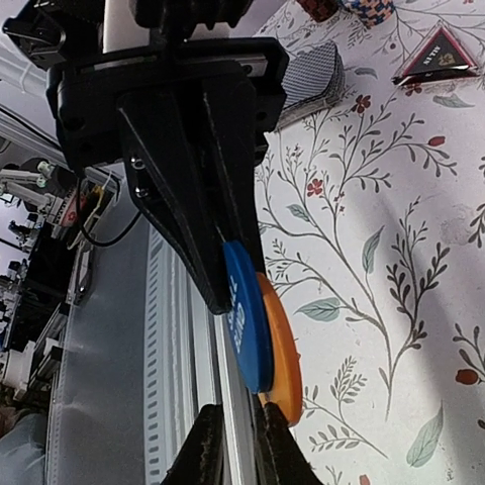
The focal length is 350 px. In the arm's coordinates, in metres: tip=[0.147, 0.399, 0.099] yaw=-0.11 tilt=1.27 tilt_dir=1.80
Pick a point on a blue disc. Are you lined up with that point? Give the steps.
Blue disc: at (249, 327)
Spot straight below the gripper: (377, 424)
Error right in the image ~ 0.017 m (as if seen from straight overhead; perspective puts the point's pixel left of the landing spot)
Error up in the image ~ 0.020 m
Image right, in the arm's axes = (cos(yaw), sin(yaw)) = (cos(-0.11), sin(-0.11)) = (0.994, -0.110)
Image up, in the arm's axes = (-sin(yaw), cos(yaw)) = (0.110, 0.994)
Move = error right * image right + error up * image up = 0.017 * (0.994, -0.110) + 0.020 * (0.110, 0.994) = (0.019, 0.018) m
Target = tip + move = (0.147, 0.399) + (0.019, 0.018) = (0.166, 0.417) m
Length of the move = sqrt(0.019**2 + 0.018**2) = 0.026 m
Lined up (within 0.02 m)? 0.026 >= 0.02, so no
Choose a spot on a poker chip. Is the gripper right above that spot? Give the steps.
Poker chip: at (285, 393)
Spot straight below the gripper: (377, 424)
Error right in the image ~ 0.021 m (as if seen from straight overhead; perspective puts the point's pixel left of the landing spot)
Error up in the image ~ 0.002 m
Image right, in the arm's axes = (cos(yaw), sin(yaw)) = (cos(-0.11), sin(-0.11)) = (0.994, -0.110)
Image up, in the arm's axes = (-sin(yaw), cos(yaw)) = (0.110, 0.994)
Move = error right * image right + error up * image up = 0.021 * (0.994, -0.110) + 0.002 * (0.110, 0.994) = (0.021, 0.000) m
Target = tip + move = (0.147, 0.399) + (0.021, 0.000) = (0.168, 0.399) m
Length of the move = sqrt(0.021**2 + 0.000**2) = 0.021 m
Lined up (within 0.02 m)? 0.021 >= 0.02, so no
